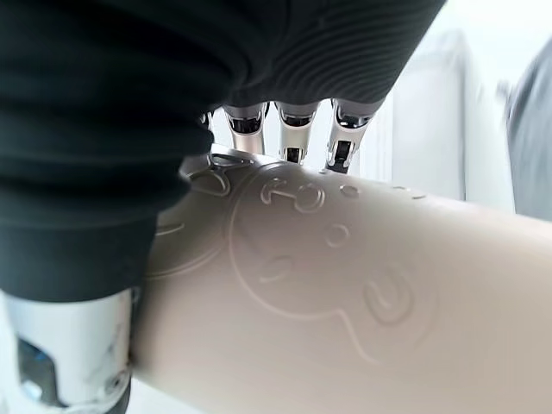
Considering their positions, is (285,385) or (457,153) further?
(457,153)

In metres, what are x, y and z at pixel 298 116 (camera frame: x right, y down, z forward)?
(0.015, -0.045, 0.115)

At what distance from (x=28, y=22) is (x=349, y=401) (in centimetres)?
10.4

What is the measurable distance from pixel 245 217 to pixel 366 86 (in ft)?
0.186

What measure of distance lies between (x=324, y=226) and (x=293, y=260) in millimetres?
16

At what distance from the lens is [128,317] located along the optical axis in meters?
0.073

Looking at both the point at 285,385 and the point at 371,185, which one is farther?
the point at 371,185

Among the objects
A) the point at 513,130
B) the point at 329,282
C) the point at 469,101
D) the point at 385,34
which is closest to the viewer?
the point at 385,34

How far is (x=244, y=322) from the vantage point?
7.6 centimetres

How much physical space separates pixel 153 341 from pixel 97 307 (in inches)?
0.91

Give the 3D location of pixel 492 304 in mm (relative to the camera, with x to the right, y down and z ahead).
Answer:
(63, 23, 75)

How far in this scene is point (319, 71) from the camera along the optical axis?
7.5 centimetres

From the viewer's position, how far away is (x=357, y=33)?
60 millimetres

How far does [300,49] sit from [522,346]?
0.091 meters

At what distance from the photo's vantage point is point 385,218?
0.091 meters

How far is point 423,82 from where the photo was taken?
0.615 m

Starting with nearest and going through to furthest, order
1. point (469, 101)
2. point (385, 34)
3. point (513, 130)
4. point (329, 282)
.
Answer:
point (385, 34)
point (329, 282)
point (513, 130)
point (469, 101)

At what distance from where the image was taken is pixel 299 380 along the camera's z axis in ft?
0.245

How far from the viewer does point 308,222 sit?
0.091 m

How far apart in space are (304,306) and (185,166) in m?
0.059

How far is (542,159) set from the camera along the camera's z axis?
0.284 meters

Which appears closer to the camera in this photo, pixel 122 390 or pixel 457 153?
pixel 122 390

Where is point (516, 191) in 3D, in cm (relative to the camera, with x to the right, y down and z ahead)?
(33.0, -3.9, 35.2)
